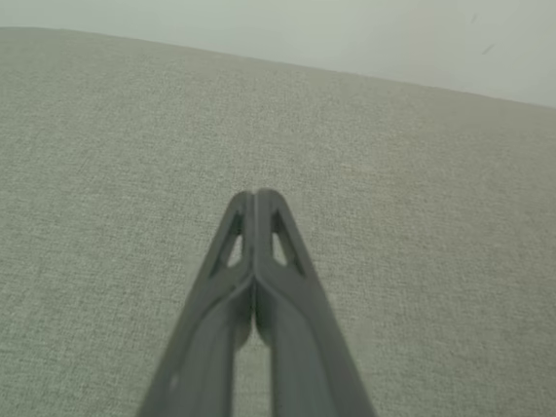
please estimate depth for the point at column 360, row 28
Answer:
approx. 61.3 cm
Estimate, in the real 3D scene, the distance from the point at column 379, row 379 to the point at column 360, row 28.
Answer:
approx. 50.7 cm
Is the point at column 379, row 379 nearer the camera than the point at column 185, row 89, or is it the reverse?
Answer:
the point at column 379, row 379
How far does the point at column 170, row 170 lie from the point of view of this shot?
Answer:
approx. 29.5 cm
